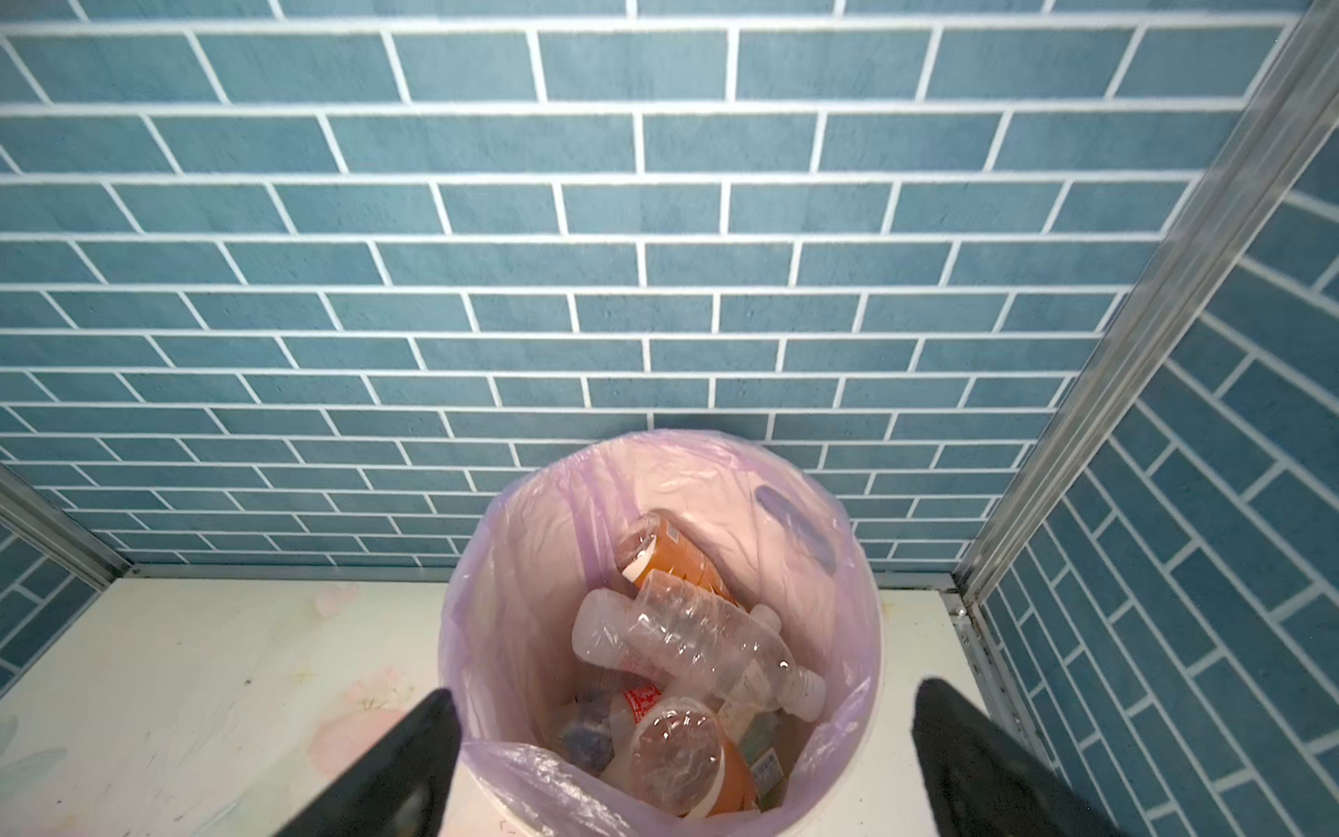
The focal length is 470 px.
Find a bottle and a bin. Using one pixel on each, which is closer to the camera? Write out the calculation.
Bottle: at (694, 635), depth ≈ 35.8 cm
Bin: at (755, 513), depth ≈ 40.4 cm
Comparison: 35.8 < 40.4
Answer: bottle
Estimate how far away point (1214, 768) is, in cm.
36.2
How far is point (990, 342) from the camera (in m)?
0.421
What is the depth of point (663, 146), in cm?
33.2
